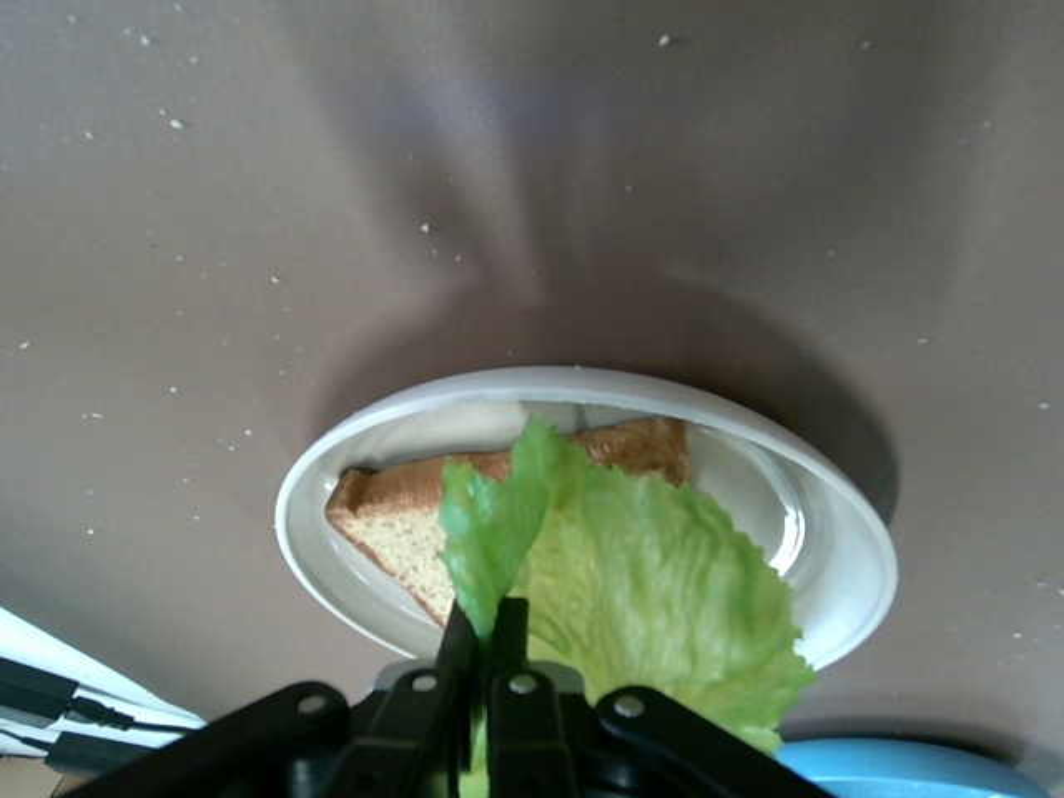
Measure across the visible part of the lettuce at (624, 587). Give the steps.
True size ≈ 10.7 cm
Edge pixels: (441, 505), (810, 670)
Size in the image = √((810 − 441)² + (670 − 505)²) = 404 px
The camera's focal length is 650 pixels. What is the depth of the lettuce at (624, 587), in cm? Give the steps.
Depth = focal length × true size ÷ size in the image = 650 × 10.7 ÷ 404 = 17.2 cm
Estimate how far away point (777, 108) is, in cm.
12.3
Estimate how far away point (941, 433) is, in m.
0.180
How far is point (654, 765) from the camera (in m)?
0.098
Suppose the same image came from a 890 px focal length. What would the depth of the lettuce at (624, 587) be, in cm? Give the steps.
Depth = focal length × true size ÷ size in the image = 890 × 10.7 ÷ 404 = 23.6 cm
